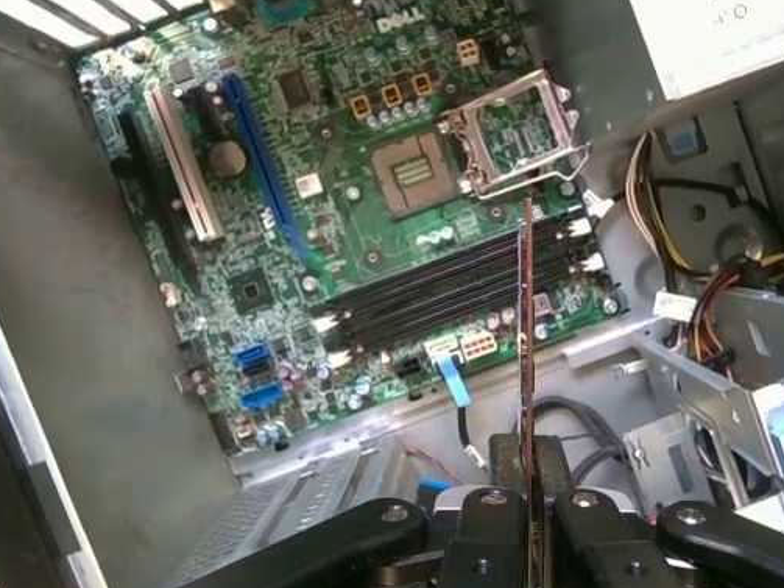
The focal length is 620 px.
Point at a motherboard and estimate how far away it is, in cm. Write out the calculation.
Pixel: (328, 155)
Endpoints: (151, 260), (574, 120)
Size in pixels = √((574 - 151)² + (260 - 120)²) = 446 px
Actual size ≈ 25.0 cm
Depth = focal length · actual size / size in pixels = 620 · 25.0 / 446 = 34.8 cm
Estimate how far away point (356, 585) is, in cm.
10.1
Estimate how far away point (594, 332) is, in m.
0.368
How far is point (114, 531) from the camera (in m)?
0.252
